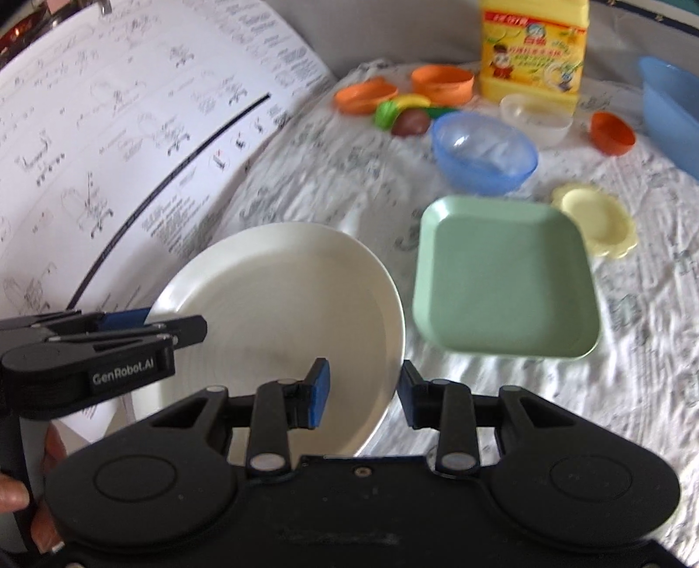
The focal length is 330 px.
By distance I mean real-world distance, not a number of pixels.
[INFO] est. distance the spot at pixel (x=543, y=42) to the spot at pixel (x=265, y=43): 49 cm
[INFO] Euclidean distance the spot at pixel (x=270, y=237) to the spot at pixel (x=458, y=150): 23 cm
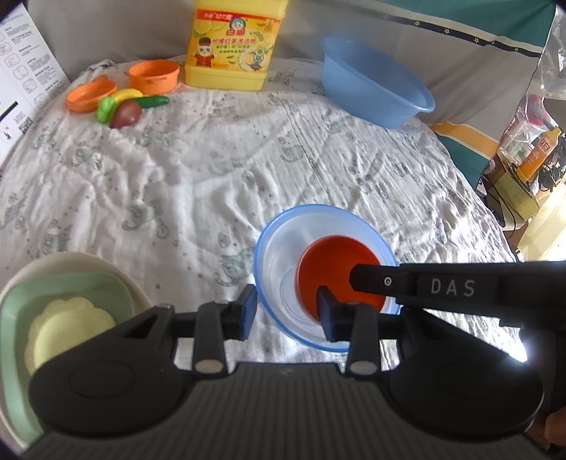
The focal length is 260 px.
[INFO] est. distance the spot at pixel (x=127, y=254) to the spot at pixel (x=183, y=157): 14 cm
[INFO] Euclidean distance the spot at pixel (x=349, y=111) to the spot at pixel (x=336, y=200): 26 cm
